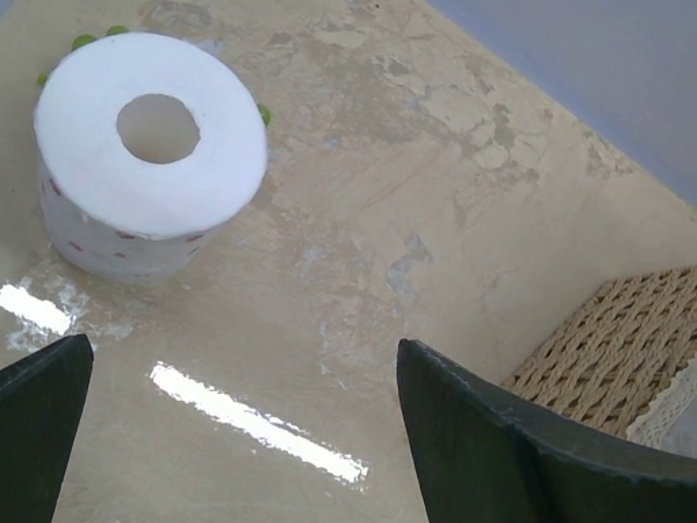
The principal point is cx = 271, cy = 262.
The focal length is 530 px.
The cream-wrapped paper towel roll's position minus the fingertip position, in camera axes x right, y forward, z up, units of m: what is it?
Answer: -0.051, 0.114, 0.090
